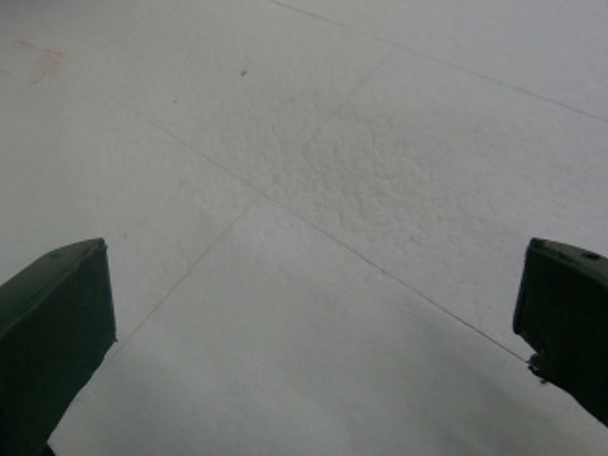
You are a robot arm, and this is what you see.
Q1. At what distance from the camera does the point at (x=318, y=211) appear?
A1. 0.151 meters

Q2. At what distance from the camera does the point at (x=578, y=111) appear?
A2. 0.160 meters

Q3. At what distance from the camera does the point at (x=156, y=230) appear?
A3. 0.155 meters

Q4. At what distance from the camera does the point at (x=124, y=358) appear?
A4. 0.134 meters

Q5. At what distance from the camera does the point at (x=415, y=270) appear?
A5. 0.137 meters

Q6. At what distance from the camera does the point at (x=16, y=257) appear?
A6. 0.158 meters

